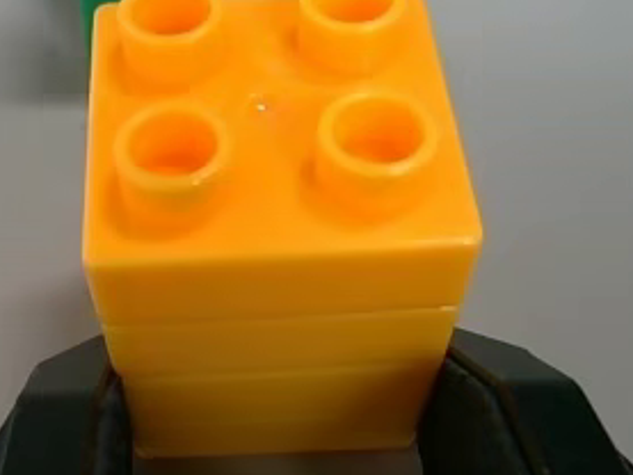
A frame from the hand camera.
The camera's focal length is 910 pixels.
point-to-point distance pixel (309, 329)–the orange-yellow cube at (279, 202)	1.3 cm
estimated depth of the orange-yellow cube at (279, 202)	7.8 cm
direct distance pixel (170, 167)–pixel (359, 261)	1.9 cm
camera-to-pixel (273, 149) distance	8.1 cm
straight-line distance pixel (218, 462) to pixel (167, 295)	2.3 cm
